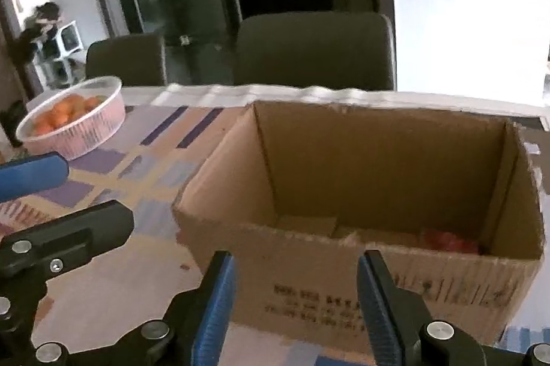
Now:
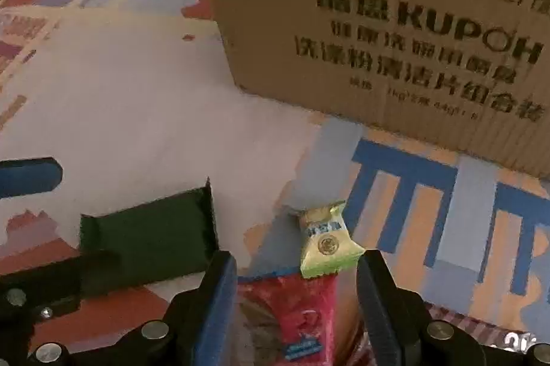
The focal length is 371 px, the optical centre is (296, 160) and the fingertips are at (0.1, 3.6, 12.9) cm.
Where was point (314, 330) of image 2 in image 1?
out of view
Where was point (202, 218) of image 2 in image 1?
out of view
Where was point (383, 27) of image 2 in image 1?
[319, 304]
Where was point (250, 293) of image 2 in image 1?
out of view
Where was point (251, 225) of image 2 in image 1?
out of view
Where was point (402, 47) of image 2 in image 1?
[333, 314]
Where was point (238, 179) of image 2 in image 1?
out of view
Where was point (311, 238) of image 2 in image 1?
out of view
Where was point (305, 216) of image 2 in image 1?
out of view
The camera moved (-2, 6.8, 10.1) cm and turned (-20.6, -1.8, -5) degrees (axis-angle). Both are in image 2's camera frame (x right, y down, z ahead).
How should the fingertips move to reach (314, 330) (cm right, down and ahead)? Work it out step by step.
In image 1: out of view, so can't triangulate
Estimated depth ≈ 14.4 cm
Right of the camera ≈ 0.8 cm
Down from the camera ≈ 7.1 cm
From the fingertips = (right, down, depth) - fingertips = (0.8, 7.1, 14.4) - (0.1, 3.6, 12.9) = (0.7, 3.5, 1.5) cm
Would closing now pinch that exact spot? no
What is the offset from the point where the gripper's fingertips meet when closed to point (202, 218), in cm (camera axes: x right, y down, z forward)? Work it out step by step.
In image 1: out of view, so can't triangulate
Estimated depth ≈ 18.6 cm
Right of the camera ≈ -4.9 cm
Down from the camera ≈ 3.0 cm
From the fingertips = (right, down, depth) - fingertips = (-4.9, 3.0, 18.6) - (0.1, 3.6, 12.9) = (-5.0, -0.6, 5.7) cm
Would closing now pinch that exact spot? no
